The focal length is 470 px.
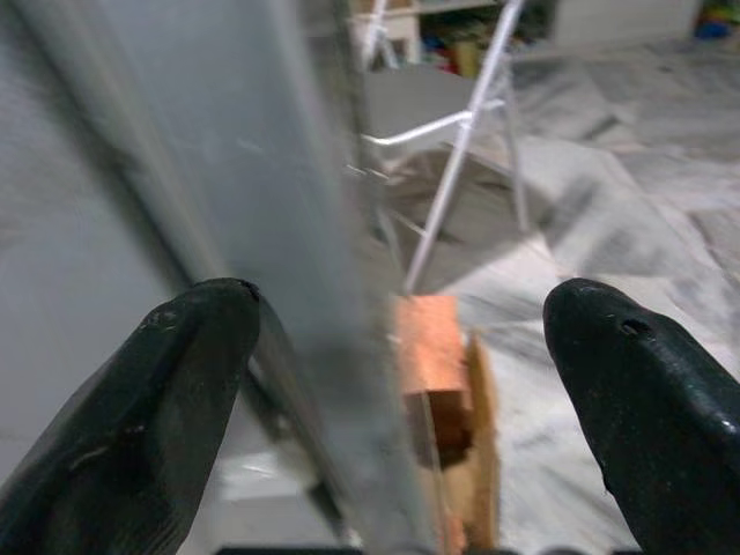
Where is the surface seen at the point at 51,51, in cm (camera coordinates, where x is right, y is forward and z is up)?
(-5.2, 7.6, 3.6)

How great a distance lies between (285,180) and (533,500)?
895 millimetres

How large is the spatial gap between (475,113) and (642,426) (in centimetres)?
93.4

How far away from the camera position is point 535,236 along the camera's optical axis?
3.688 ft

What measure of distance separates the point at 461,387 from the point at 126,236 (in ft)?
2.367

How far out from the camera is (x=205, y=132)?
9.1 cm

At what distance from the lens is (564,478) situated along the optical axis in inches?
33.27

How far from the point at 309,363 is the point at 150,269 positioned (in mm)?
48

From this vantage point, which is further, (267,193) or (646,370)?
(267,193)

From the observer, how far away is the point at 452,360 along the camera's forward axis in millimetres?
805

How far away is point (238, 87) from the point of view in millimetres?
86

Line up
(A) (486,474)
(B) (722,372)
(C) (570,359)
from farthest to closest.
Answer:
(A) (486,474)
(C) (570,359)
(B) (722,372)

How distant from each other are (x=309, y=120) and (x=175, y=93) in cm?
2.5

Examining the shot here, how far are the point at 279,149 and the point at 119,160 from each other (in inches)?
1.24

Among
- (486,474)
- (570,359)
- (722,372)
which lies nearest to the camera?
(722,372)

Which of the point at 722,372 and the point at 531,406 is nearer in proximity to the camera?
the point at 722,372

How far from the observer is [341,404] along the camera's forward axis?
0.145 meters

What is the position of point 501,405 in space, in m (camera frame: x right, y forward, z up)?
(0.251, 0.925, -0.254)

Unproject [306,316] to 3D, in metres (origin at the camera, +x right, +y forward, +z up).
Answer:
(-0.017, 0.120, -0.010)

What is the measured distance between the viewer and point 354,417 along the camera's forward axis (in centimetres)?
15.1

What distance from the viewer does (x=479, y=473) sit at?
83.7 centimetres

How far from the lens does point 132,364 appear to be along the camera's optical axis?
2.54 inches
